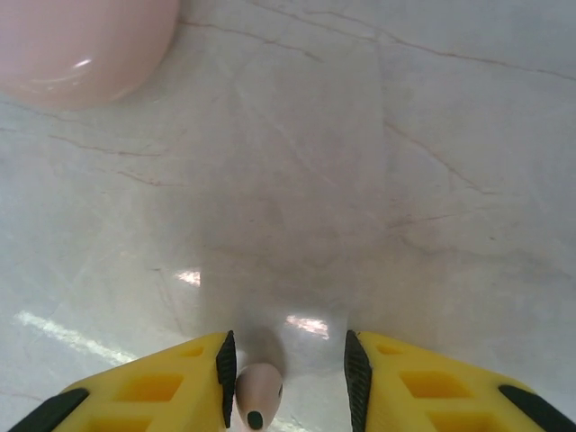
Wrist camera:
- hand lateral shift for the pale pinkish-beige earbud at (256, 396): Left: 0.8 cm
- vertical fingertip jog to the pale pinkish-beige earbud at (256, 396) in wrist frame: Down: 0.5 cm
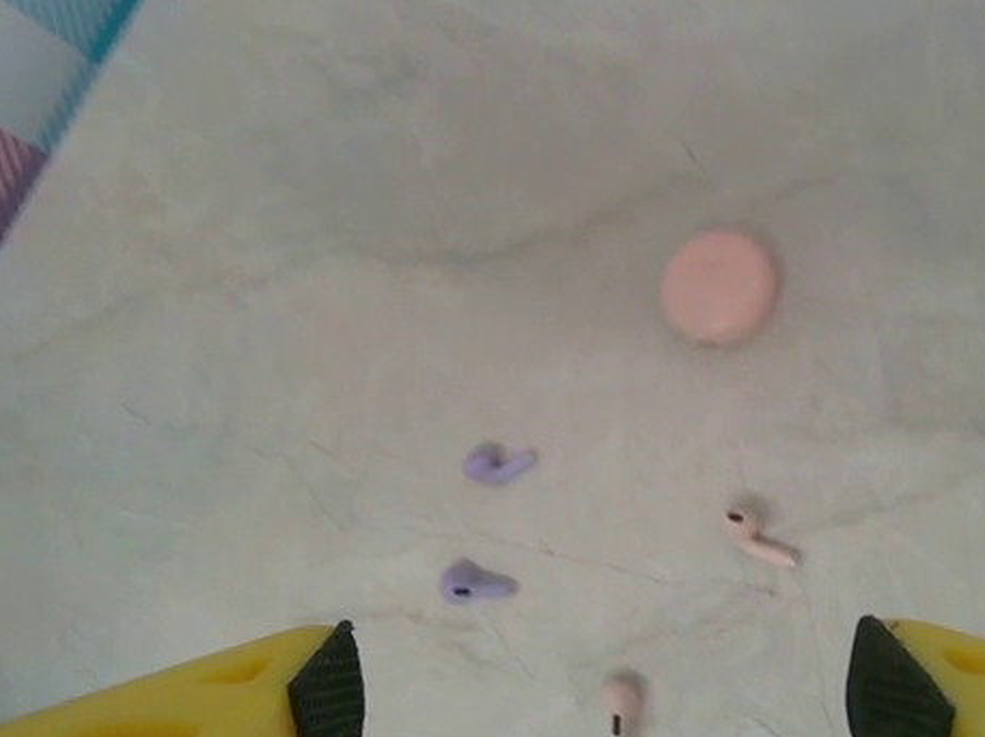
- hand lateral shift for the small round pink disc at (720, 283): Right: 5.1 cm
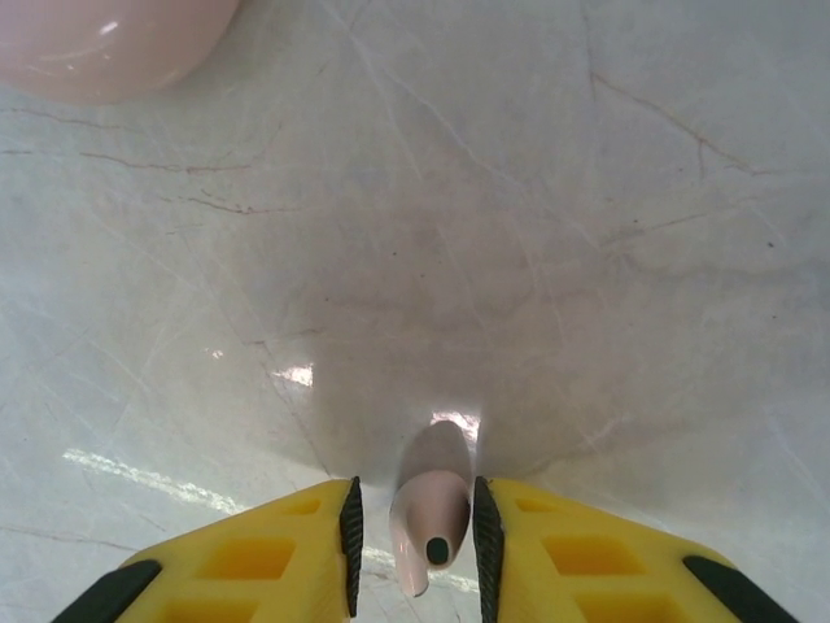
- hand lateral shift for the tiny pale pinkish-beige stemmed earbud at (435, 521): Right: 0.3 cm
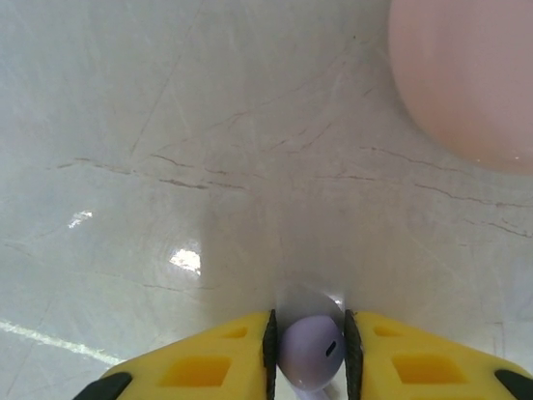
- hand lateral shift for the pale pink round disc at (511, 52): Right: 2.9 cm
